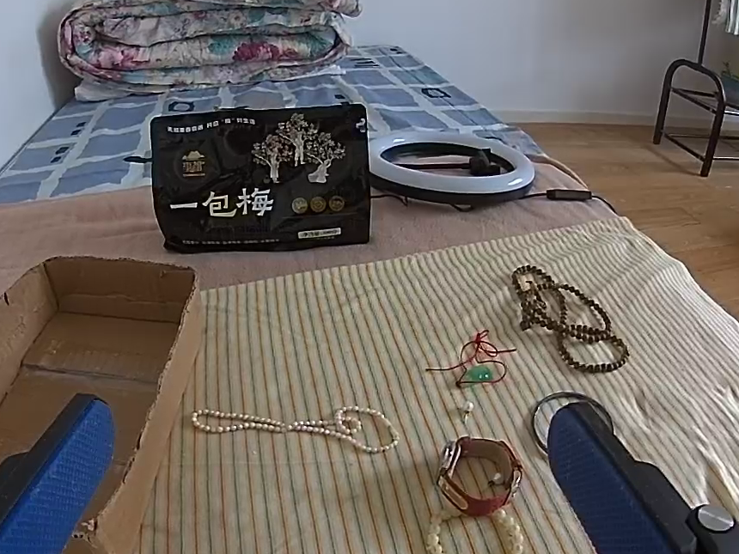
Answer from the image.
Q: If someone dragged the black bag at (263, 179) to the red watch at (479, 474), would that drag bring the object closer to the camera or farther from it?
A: Closer
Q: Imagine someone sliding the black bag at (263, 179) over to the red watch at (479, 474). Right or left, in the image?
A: Right
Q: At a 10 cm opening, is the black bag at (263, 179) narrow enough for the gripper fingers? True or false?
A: False
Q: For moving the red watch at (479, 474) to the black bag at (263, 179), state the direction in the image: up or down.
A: Up
